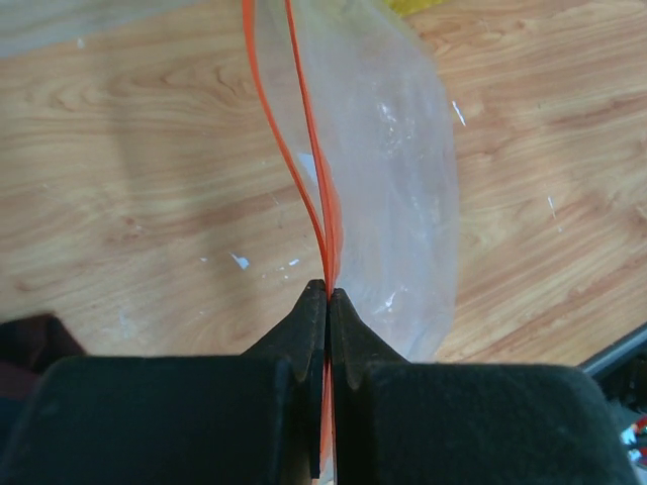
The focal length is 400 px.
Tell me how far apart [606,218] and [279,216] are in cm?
38.3

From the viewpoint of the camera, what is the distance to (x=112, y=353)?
276mm

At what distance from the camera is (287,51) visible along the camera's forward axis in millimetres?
328

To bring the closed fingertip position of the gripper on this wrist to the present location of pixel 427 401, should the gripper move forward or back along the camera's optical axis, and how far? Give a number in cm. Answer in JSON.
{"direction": "back", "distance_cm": 11.7}

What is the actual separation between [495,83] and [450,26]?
73 mm

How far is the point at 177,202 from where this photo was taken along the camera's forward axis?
29.4 centimetres

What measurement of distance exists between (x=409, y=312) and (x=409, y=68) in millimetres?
229

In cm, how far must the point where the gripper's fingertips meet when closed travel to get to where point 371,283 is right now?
20.4

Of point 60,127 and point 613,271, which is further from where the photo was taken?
point 613,271

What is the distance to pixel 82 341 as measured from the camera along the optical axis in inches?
10.60

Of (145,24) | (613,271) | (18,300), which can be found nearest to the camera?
(18,300)

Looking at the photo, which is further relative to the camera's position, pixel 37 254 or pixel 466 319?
pixel 466 319

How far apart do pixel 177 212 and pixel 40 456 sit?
0.928 feet

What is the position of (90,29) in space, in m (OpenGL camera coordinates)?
(-0.168, 0.152, -0.274)

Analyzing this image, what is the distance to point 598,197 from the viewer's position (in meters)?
0.448

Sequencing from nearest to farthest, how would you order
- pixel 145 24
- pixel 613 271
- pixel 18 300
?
pixel 18 300
pixel 145 24
pixel 613 271

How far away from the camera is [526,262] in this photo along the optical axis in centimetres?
40.7

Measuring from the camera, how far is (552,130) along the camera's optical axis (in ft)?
1.402

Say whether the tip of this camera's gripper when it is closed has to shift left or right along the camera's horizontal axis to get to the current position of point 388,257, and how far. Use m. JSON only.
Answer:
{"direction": "right", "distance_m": 0.053}

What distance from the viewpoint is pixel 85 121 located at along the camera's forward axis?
0.903 ft

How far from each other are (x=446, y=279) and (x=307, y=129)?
0.613 ft

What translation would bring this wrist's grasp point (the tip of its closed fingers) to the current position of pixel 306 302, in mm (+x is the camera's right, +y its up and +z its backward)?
(-6, 1, 26)

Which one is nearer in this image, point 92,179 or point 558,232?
point 92,179

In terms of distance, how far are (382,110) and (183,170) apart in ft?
0.596

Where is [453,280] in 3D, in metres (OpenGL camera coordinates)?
(0.117, -0.033, -0.375)

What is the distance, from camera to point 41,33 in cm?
25.6

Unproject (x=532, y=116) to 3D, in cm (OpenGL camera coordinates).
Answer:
(21.6, 13.8, -41.8)
